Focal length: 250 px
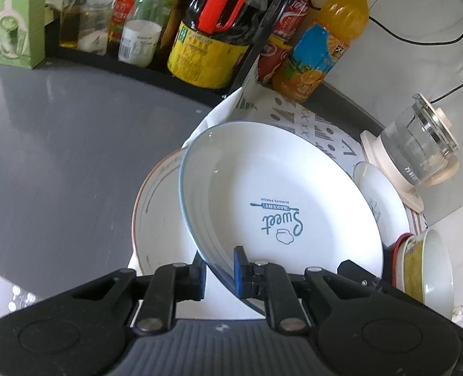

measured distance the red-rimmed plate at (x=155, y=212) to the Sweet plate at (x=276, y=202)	10.9 centimetres
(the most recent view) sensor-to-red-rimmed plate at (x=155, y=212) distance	20.3 centimetres
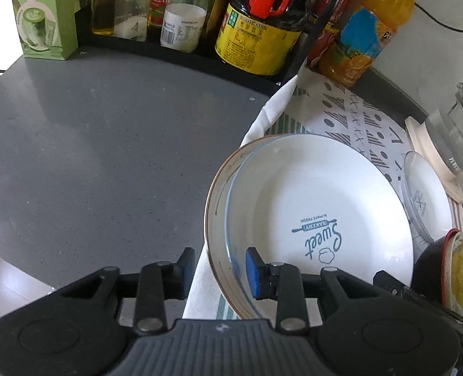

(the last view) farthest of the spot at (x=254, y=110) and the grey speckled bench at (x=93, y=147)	The spot at (x=254, y=110)
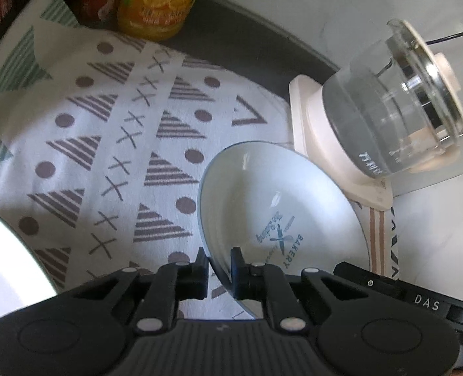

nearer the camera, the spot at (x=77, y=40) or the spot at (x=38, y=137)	The spot at (x=38, y=137)
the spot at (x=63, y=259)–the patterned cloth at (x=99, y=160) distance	8.4 centimetres
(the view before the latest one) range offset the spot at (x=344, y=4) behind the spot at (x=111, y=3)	6.0 centimetres
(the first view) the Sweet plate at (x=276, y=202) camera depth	22.1 centimetres
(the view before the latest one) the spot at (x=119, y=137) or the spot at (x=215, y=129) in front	The spot at (x=119, y=137)
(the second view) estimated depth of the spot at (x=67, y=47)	24.5 centimetres
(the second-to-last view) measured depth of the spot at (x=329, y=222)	22.4 centimetres
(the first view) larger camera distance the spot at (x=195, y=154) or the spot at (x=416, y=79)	The spot at (x=416, y=79)
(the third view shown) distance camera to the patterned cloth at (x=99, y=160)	17.6 centimetres
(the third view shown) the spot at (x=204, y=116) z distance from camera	23.6 centimetres
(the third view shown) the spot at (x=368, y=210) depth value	34.2 centimetres
